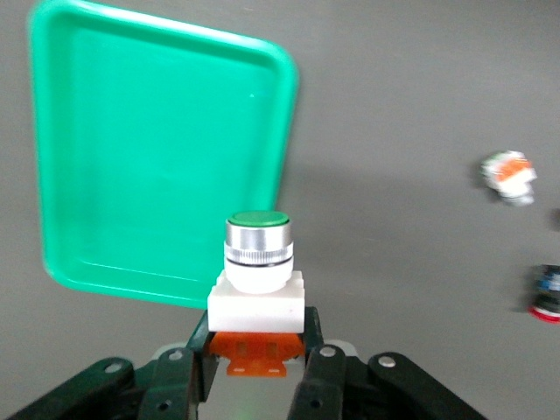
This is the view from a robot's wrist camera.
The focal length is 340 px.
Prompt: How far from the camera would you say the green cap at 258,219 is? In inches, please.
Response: 5.3 inches

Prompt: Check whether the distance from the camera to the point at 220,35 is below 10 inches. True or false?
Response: false

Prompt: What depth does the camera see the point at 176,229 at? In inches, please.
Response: 17.1 inches

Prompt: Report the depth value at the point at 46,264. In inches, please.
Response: 16.5 inches

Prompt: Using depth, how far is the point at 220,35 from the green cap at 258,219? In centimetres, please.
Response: 27.6 centimetres

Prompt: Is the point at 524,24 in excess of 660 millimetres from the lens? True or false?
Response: false

